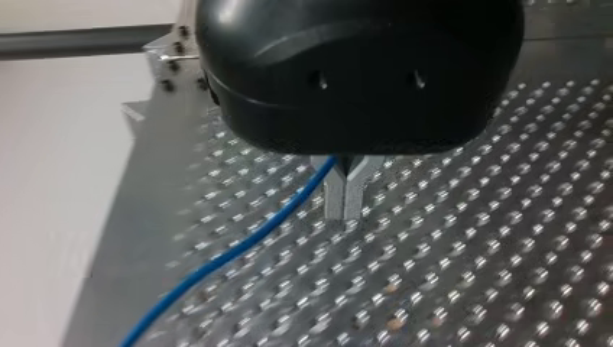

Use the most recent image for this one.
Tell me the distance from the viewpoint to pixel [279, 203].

28.1 cm.

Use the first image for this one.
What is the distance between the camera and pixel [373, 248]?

25.7 cm.

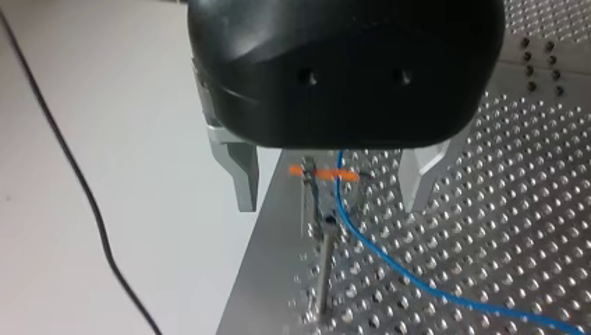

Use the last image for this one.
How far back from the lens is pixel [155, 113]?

47.4 cm.

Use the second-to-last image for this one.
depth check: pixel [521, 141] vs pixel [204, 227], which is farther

Pixel [521, 141].

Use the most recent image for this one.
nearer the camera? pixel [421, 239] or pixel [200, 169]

Pixel [421, 239].

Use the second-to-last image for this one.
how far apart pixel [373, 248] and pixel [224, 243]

8.9 cm.

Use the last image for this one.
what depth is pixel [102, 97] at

49.2 cm.

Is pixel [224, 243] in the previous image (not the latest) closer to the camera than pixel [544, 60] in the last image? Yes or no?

Yes.

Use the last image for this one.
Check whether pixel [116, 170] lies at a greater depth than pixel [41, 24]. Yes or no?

No.

